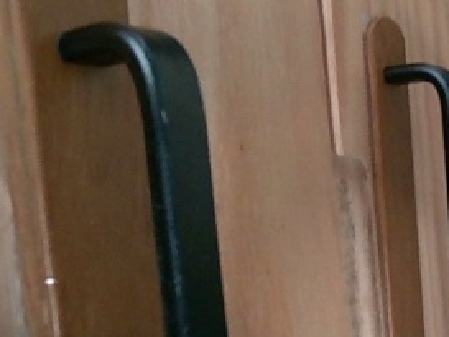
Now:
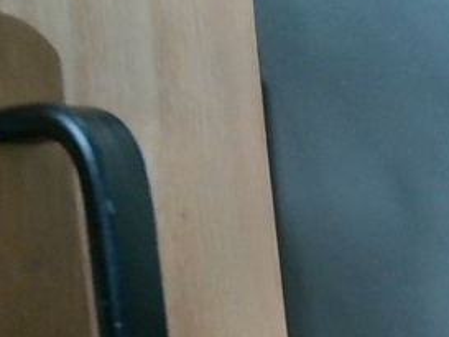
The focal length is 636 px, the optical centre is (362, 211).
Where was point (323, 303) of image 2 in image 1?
out of view
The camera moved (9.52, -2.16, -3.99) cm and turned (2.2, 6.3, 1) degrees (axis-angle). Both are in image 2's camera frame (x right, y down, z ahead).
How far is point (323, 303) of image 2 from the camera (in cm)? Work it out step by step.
In image 1: out of view, so can't triangulate
Depth ≈ 42.1 cm
